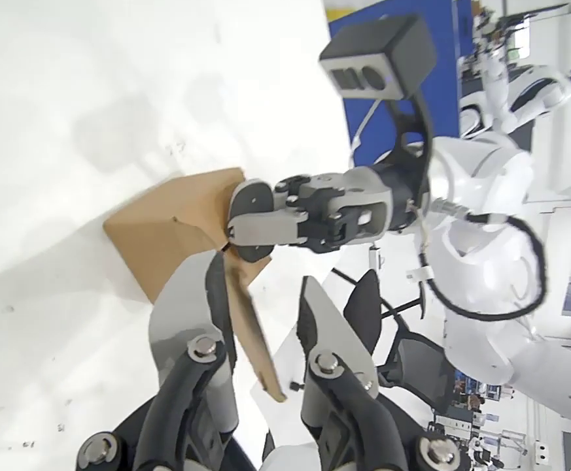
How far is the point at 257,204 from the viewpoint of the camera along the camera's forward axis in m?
0.226

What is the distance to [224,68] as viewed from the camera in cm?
35.5

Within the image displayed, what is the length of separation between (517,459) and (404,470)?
25.069 ft

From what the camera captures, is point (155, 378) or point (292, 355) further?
point (292, 355)

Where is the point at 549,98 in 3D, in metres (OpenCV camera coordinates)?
(1.483, -0.773, 1.862)

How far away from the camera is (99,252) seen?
0.225 m

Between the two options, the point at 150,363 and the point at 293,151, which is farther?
the point at 293,151

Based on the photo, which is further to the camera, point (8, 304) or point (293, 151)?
point (293, 151)

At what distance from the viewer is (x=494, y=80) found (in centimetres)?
186.4

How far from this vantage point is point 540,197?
5.793m

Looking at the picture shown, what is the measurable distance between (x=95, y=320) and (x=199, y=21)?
29.7 cm

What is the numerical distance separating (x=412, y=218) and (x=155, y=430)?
0.835 ft

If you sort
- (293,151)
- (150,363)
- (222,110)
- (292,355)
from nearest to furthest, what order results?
(150,363), (222,110), (293,151), (292,355)

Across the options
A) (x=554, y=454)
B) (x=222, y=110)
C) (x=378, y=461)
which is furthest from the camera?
(x=554, y=454)

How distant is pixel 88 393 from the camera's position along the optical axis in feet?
0.679

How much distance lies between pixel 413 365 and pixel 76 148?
161.1 centimetres

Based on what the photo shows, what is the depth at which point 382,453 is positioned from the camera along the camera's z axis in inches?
2.32

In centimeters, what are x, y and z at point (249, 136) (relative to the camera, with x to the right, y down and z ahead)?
(-4.3, -11.5, 38.8)

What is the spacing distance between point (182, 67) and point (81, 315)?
0.781 feet

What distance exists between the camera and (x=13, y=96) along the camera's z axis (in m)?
0.188

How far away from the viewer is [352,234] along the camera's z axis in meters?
0.228

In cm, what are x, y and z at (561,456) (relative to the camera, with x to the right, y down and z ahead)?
(483.8, 375.5, 475.9)

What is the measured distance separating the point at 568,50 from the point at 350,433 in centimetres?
655.1
